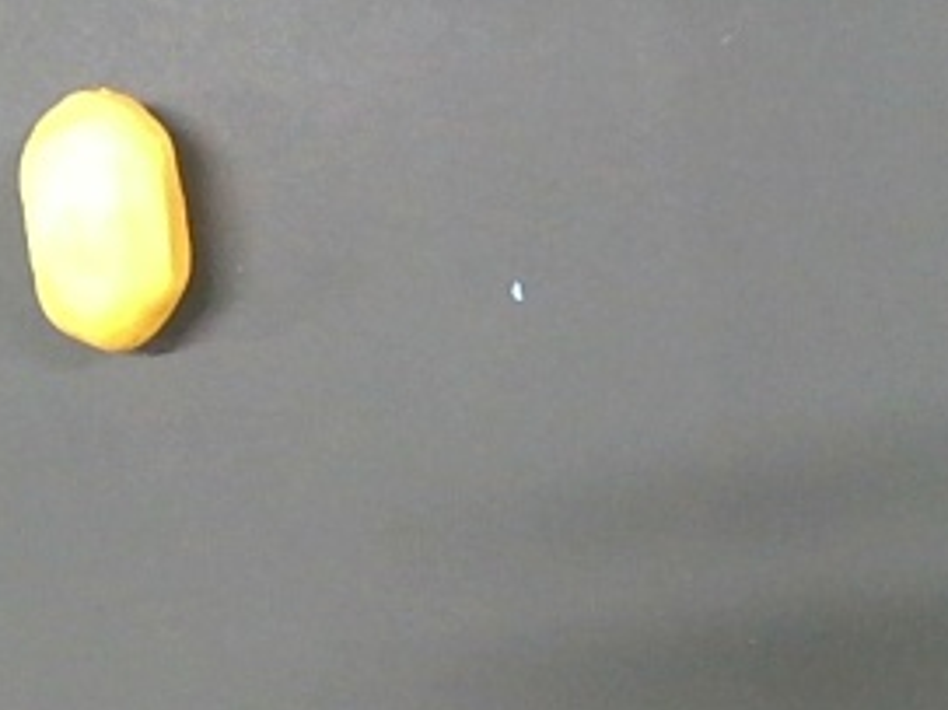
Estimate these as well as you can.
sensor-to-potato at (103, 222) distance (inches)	18.6
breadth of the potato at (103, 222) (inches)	2.2
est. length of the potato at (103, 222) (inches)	3.7
